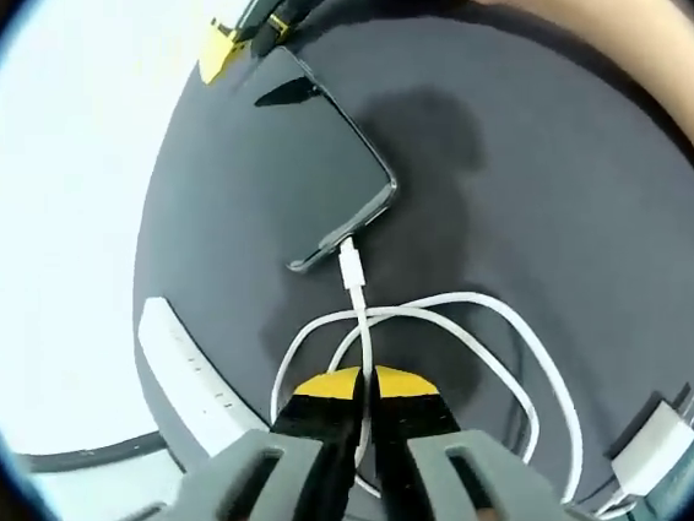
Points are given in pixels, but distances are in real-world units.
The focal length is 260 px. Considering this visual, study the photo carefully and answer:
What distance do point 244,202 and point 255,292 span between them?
6.5cm

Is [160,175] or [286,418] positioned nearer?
[286,418]

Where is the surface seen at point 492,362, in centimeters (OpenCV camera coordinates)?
(6.2, 4.4, 9.3)

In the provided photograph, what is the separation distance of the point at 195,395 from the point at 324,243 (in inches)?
7.17

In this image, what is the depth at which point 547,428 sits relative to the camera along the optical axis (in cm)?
7.8

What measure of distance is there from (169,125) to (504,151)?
433 mm

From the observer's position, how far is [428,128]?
0.11 meters

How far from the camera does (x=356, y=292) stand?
0.404 feet

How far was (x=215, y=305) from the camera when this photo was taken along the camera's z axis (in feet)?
0.65

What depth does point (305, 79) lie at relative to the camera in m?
0.15

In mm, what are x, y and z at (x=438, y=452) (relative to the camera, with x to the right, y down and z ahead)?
(22, 50, 50)

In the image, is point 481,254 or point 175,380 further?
point 175,380

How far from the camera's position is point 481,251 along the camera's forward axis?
10.0 cm

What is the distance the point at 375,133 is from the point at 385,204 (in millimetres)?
41

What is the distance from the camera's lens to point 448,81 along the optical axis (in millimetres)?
102

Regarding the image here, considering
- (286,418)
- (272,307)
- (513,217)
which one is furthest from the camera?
(272,307)

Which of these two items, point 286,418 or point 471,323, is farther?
point 471,323

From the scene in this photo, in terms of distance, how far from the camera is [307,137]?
147mm

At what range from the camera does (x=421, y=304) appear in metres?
0.11

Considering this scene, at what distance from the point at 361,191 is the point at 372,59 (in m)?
0.09

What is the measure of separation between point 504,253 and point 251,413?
0.680ft

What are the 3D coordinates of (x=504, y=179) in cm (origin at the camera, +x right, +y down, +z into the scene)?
(6.8, -3.5, 9.3)

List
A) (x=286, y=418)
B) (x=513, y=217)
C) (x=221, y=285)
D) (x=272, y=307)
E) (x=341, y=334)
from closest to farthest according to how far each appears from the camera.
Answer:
(x=286, y=418) < (x=513, y=217) < (x=341, y=334) < (x=272, y=307) < (x=221, y=285)
